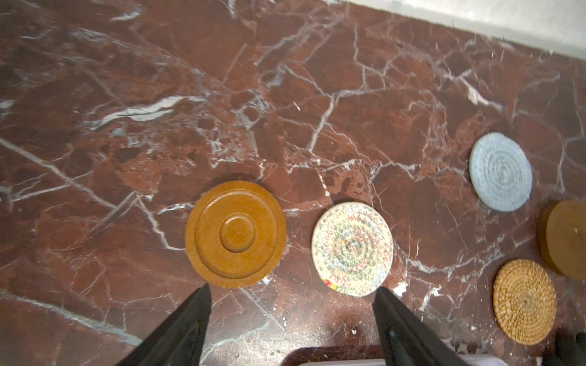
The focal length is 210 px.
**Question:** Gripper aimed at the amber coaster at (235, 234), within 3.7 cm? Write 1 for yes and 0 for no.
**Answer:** 0

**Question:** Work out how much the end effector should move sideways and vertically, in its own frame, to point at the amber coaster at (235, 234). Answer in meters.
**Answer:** The sideways and vertical offset from the gripper's axis to the amber coaster at (235, 234) is 0.061 m to the left and 0.065 m down.

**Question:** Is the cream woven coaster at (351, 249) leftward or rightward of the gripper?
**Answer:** Pretty sure it's right.

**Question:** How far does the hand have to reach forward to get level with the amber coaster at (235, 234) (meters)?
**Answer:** Around 0.122 m to go.

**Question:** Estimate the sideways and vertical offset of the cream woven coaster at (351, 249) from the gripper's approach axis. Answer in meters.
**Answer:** Shift 0.076 m to the right and 0.094 m down.

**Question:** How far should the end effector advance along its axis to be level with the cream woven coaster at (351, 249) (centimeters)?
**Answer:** Close to 12.9 cm.

